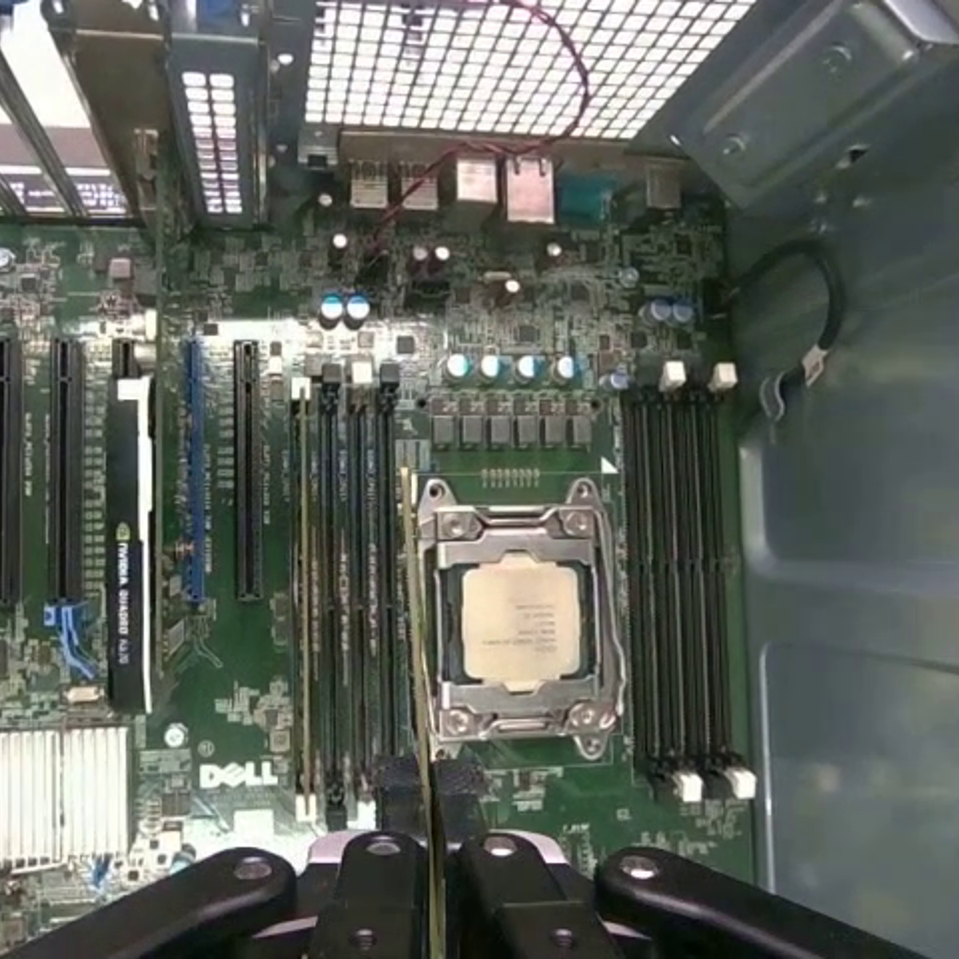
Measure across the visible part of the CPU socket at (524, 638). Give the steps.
Real span ≈ 8.3 cm
Edge pixels: (514, 506), (532, 737)
Span in pixels = √((532 − 514)² + (737 − 506)²) = 232 px
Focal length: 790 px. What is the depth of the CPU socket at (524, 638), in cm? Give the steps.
Depth = focal length × real span ÷ span in pixels = 790 × 8.3 ÷ 232 = 28.3 cm
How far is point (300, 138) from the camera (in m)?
0.26
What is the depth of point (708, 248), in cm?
30.9
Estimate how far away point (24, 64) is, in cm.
18.8
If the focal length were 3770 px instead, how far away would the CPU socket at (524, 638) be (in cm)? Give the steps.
Depth = focal length × real span ÷ span in pixels = 3770 × 8.3 ÷ 232 = 134.9 cm
